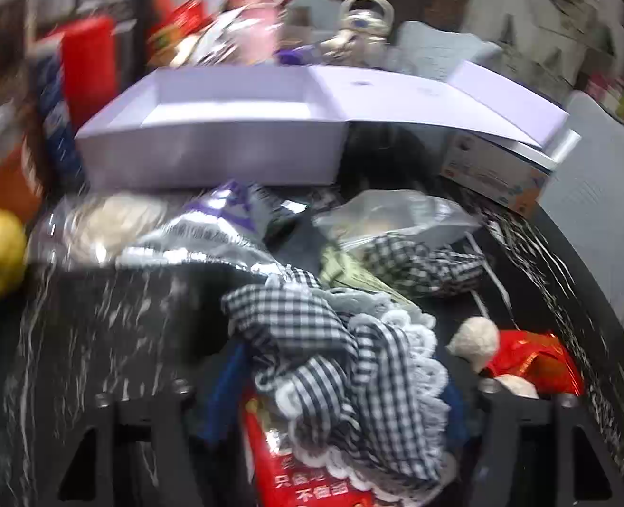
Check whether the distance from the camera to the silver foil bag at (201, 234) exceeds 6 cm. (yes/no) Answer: yes
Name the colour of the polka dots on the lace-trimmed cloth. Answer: It has checks, not polka dots.
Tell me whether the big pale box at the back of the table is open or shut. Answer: The box is open, with its lid folded out to the right.
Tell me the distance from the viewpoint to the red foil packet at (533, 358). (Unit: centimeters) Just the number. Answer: 11.0
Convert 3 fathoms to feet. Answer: 3 fathoms is equal to 18 feet.
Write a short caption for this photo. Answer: A gripper holds a lace-trimmed cloth over a cluttered dark marbled table.
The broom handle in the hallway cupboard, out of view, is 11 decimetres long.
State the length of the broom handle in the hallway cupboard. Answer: The broom handle is 11 decimetres long.
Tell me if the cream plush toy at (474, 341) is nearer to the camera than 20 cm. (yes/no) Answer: yes
